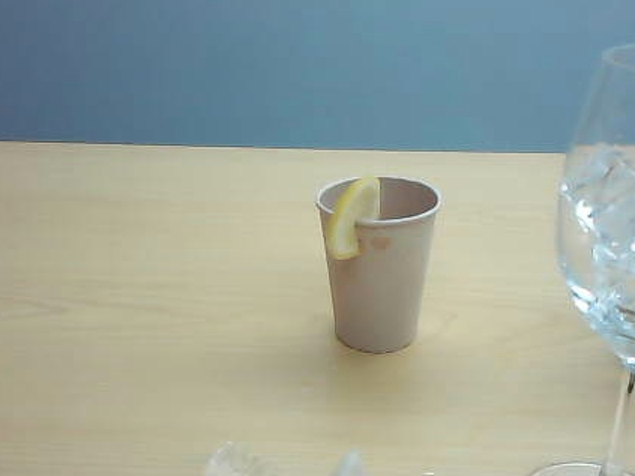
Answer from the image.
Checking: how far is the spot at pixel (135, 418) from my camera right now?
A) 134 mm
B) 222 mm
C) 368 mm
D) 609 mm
C)
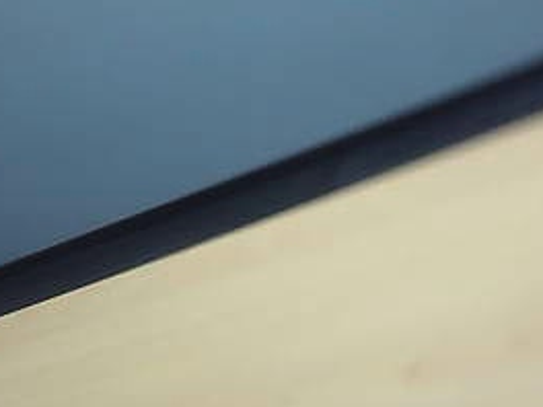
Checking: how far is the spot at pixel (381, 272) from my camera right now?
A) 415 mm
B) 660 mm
B)
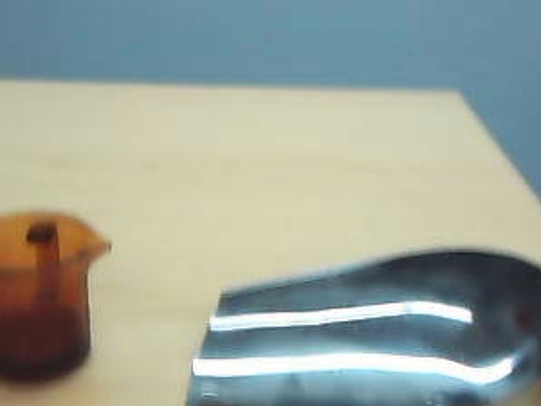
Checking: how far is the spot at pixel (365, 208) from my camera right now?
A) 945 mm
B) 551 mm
B)
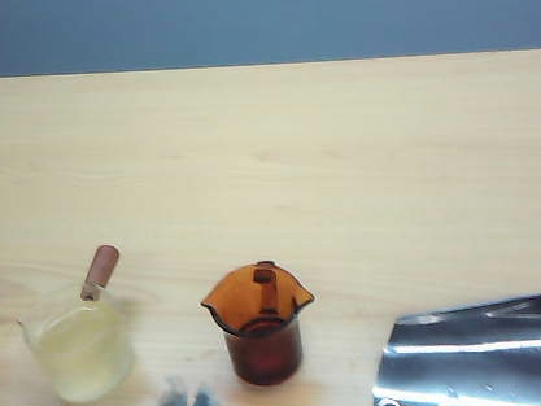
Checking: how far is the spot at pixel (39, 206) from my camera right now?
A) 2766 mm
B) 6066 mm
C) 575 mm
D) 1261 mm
C)
